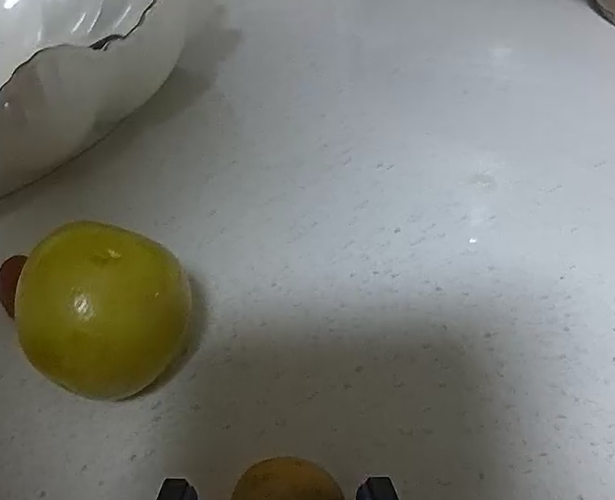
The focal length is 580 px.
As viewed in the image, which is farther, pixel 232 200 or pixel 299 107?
pixel 299 107

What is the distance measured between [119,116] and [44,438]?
14.7 centimetres

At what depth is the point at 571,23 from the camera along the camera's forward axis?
34.1 centimetres

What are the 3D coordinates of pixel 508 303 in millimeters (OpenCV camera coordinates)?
(62, 15, 170)

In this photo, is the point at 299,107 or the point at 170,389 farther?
the point at 299,107

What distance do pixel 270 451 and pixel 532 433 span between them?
0.069 meters

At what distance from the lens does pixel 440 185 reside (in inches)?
8.44

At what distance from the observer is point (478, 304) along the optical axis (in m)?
0.170

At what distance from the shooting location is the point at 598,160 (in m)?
0.223

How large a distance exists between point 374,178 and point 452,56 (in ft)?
0.411

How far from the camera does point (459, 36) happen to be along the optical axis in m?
0.320

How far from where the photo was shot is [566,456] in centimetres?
13.1

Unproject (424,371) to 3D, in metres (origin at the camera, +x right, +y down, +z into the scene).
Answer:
(0.033, 0.033, 0.154)

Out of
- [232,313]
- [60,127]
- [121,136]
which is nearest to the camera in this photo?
[232,313]

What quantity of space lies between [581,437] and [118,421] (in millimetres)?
127

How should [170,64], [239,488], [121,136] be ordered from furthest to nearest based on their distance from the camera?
[121,136]
[170,64]
[239,488]

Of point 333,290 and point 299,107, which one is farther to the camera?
point 299,107

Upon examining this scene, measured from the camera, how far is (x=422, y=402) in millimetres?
147

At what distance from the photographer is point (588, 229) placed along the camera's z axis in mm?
192

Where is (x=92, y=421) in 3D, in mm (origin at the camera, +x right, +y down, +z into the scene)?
(-61, 47, 150)

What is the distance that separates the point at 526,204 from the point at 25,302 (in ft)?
0.561

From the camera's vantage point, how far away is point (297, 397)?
152 millimetres

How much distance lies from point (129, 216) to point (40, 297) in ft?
0.286
